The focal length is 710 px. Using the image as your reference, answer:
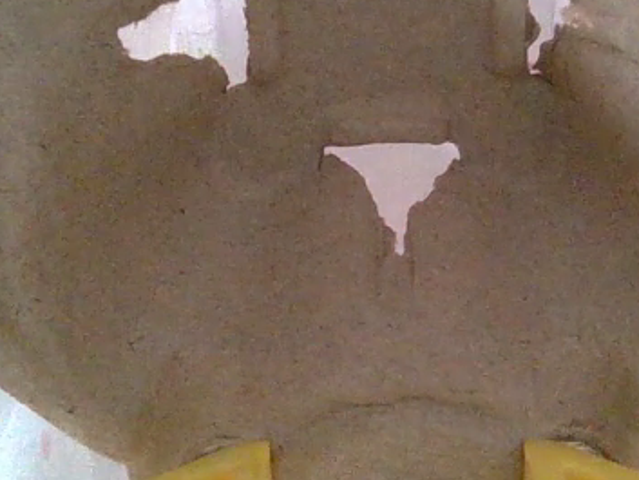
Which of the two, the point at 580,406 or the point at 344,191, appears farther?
the point at 344,191

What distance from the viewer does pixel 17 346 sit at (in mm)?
88

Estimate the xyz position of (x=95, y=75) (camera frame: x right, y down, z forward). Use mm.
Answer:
(-28, -21, 92)

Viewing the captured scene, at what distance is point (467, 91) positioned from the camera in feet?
0.351

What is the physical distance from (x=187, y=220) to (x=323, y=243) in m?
0.020

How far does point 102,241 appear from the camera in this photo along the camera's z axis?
3.75 inches

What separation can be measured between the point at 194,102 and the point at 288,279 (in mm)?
29

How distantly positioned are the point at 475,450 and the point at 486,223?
1.29 inches

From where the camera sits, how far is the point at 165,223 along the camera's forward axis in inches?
4.01

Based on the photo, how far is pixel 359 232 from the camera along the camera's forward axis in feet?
0.336

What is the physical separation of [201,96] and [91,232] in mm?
26

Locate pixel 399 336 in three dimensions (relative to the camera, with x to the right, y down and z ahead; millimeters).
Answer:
(10, 12, 91)

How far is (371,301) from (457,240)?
16 mm

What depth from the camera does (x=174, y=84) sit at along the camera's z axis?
102mm

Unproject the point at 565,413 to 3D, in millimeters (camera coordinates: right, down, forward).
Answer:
(30, 21, 85)

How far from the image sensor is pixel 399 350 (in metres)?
0.090

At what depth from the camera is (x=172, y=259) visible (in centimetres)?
10.1

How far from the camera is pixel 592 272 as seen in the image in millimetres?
92

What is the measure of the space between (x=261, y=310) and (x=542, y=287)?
0.038 metres
